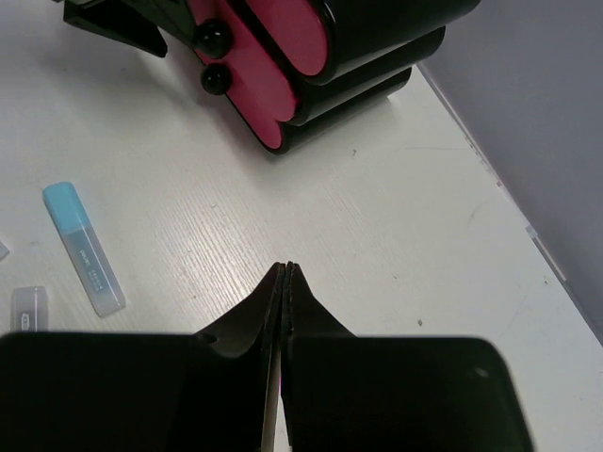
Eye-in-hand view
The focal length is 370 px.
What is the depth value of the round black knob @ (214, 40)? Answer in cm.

30.6 centimeters

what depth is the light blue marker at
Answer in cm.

30.3 centimeters

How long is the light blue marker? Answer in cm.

11.8 centimeters

